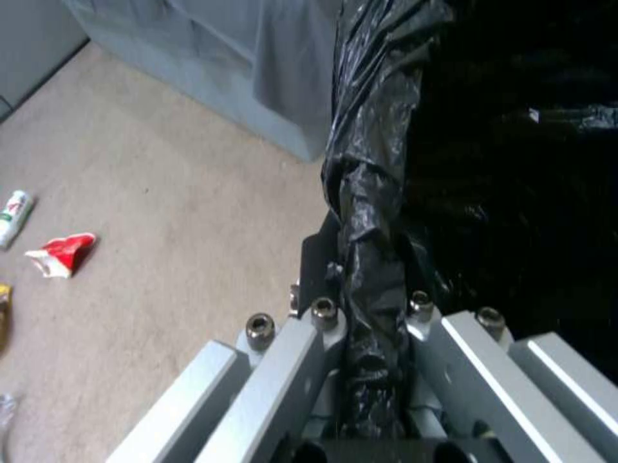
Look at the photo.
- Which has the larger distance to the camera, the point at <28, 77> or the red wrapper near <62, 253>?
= point at <28, 77>
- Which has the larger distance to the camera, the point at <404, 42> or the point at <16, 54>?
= point at <16, 54>
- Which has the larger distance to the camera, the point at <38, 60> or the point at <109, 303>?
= point at <38, 60>
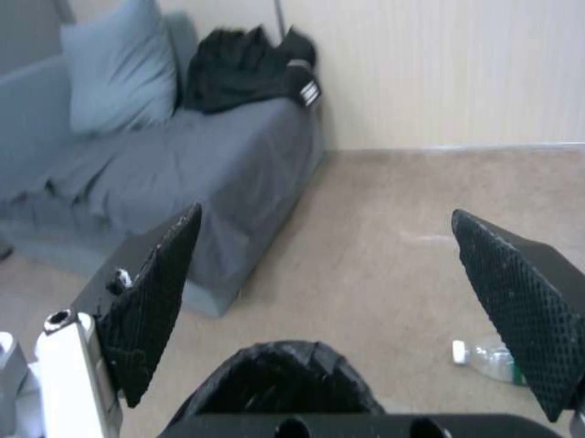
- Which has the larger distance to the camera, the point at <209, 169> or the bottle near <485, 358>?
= point at <209, 169>
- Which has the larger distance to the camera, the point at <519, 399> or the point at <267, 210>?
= point at <267, 210>
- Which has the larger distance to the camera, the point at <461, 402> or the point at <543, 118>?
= point at <543, 118>
